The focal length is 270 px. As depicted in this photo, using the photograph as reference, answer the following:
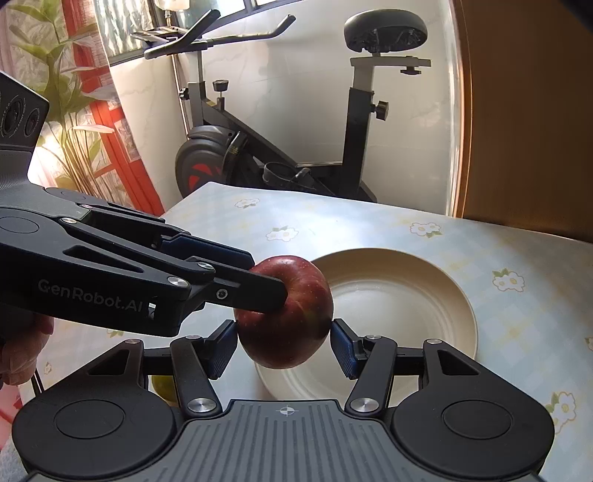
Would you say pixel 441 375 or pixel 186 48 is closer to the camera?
pixel 441 375

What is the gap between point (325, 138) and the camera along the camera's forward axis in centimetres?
101.5

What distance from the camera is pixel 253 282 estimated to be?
0.418 ft

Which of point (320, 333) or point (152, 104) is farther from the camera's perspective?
point (152, 104)

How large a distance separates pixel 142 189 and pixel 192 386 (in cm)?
89.5

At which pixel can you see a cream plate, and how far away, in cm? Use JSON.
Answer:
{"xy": [445, 296], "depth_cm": 22.7}

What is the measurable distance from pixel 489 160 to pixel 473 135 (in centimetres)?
4.4

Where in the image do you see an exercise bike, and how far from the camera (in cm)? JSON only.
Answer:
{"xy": [274, 151], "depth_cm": 83.8}

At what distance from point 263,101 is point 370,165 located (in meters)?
0.518

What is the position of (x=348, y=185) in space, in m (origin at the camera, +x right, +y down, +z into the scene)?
(0.190, -0.220, 0.789)

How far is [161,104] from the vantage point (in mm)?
1056

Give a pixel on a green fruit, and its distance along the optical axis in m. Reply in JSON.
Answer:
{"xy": [163, 385], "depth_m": 0.191}

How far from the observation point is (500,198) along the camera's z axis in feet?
1.033

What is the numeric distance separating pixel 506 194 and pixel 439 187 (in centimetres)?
68.0

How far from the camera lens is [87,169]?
2.011 ft

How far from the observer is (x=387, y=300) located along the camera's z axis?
25.7cm

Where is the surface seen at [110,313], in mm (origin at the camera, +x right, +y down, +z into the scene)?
(-54, 17, 72)

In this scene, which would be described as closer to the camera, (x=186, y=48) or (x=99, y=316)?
(x=99, y=316)

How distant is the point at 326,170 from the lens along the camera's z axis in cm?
79.9

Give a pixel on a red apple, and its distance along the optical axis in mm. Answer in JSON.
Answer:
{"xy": [285, 314], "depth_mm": 128}

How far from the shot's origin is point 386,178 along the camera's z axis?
1.000 metres

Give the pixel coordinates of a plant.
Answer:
(55, 74)
